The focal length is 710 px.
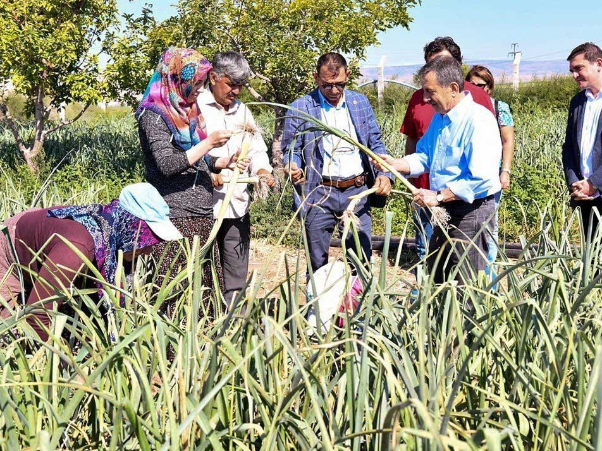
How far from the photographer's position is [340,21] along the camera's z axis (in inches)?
244

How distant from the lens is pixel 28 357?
1722mm

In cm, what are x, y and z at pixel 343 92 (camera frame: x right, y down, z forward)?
(20, -64, 341)

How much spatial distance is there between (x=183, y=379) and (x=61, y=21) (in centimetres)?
608

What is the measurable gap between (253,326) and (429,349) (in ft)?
1.14

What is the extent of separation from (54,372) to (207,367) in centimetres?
30

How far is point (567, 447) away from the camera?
1210mm

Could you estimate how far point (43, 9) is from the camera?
254 inches

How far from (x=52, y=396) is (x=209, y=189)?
171cm

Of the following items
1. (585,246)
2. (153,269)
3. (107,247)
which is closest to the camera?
(585,246)

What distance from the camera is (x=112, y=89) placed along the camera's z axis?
668cm

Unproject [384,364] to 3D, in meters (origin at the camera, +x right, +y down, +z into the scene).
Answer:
(0.12, 0.20, 1.02)

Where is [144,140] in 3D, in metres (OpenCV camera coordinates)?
(-0.62, -0.34, 2.82)

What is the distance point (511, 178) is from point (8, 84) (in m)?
5.31

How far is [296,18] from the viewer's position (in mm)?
6241

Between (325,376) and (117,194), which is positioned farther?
(117,194)

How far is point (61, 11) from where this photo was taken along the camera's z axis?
6.48m

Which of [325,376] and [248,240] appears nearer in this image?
[325,376]

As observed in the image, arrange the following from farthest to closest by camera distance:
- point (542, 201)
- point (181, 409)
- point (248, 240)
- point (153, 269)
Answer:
point (542, 201) → point (248, 240) → point (153, 269) → point (181, 409)

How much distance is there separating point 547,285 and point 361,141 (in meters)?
1.79

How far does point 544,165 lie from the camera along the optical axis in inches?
238

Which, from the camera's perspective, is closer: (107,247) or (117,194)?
(107,247)

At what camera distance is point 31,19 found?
6301 mm
